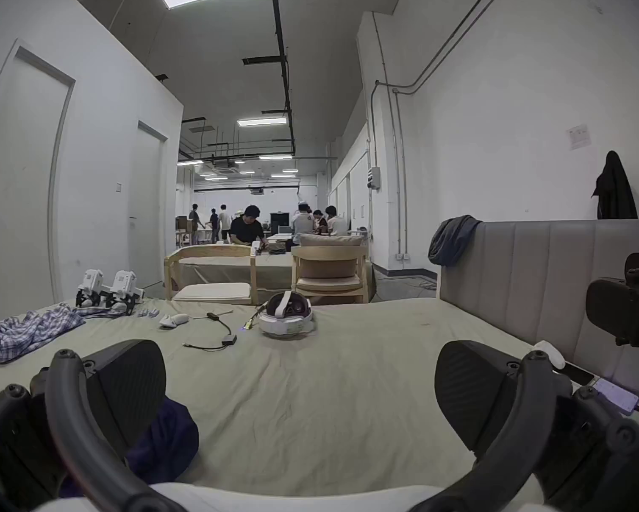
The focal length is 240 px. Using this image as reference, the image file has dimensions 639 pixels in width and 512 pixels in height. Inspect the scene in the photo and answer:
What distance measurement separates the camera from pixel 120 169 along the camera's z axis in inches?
78.94

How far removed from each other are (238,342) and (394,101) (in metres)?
4.301

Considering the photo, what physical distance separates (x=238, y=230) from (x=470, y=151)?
322.6cm

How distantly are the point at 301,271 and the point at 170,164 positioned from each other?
10.159 ft

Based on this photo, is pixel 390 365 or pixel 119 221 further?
pixel 119 221

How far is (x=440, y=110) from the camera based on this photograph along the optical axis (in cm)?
275.6

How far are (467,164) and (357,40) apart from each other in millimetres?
4041

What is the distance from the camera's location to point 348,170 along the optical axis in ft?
20.253

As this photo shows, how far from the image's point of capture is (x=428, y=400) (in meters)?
0.433

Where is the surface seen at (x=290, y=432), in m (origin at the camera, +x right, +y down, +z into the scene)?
(-0.044, 0.322, 0.365)

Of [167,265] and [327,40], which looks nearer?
[167,265]

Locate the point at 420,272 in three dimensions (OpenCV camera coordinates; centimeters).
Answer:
(168.1, 29.4, 383.5)

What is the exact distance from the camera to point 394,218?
3.771m

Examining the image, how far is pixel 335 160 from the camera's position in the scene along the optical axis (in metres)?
6.962

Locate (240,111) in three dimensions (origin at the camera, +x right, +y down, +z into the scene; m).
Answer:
(-2.463, -4.509, 6.373)

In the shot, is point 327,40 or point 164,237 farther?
point 327,40

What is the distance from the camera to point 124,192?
2.141 m

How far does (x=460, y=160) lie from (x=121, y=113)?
13.719ft

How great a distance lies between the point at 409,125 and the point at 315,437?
14.146 ft

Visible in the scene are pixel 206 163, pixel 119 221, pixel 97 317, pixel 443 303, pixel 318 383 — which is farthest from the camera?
pixel 206 163

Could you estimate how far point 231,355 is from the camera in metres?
0.631

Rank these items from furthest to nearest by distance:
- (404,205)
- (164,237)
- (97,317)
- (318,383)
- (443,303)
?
(404,205)
(164,237)
(443,303)
(97,317)
(318,383)

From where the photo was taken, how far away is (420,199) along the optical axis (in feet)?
12.058
